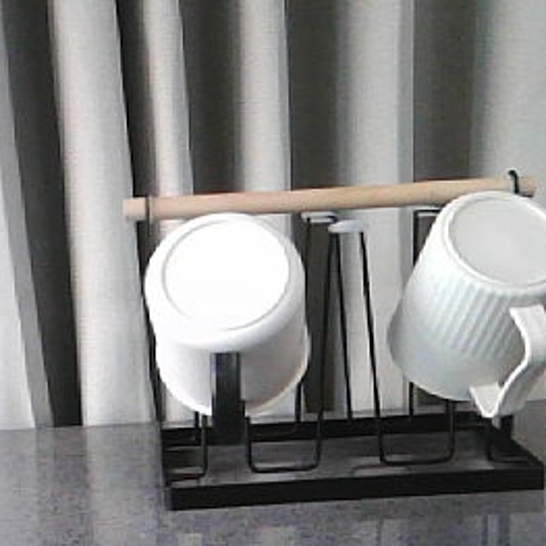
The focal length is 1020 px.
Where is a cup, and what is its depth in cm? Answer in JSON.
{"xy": [474, 339], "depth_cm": 55.3}
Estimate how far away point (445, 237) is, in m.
0.539
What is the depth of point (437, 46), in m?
0.740
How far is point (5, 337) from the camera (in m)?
0.767
